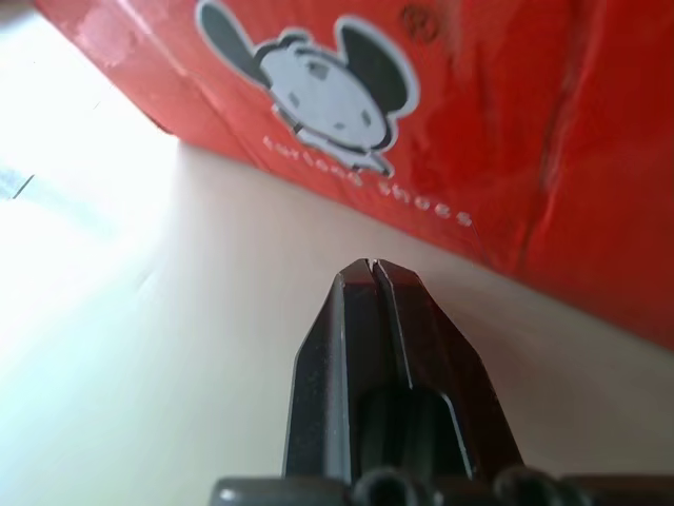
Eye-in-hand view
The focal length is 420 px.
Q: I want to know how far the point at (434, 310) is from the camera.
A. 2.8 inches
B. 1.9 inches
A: A
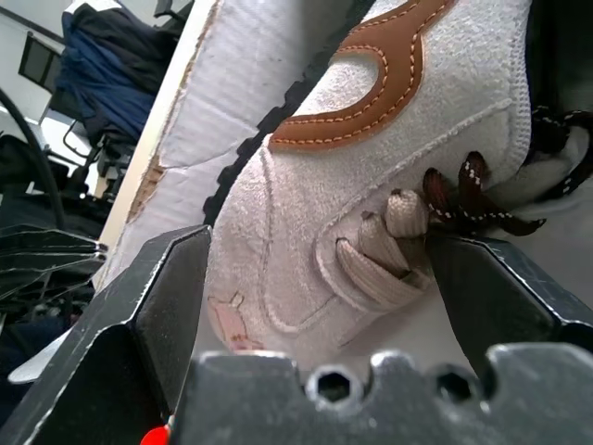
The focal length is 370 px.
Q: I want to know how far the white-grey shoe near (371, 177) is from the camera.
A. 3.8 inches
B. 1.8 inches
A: A
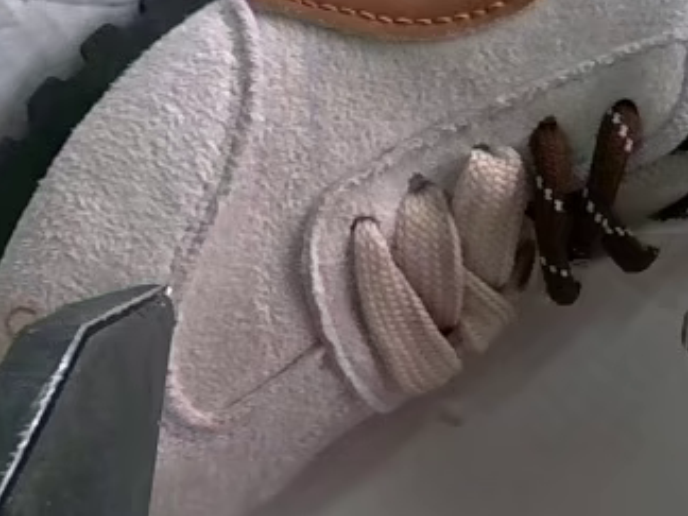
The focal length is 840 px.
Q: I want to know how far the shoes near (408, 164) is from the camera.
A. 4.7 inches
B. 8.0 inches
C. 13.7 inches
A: A
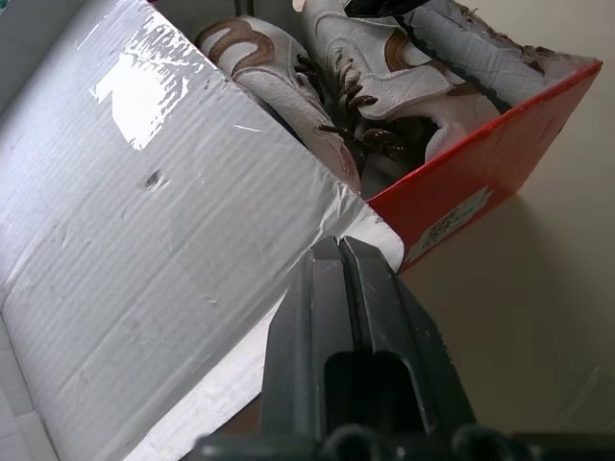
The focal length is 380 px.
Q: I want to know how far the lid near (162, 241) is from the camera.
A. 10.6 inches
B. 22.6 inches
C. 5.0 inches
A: C
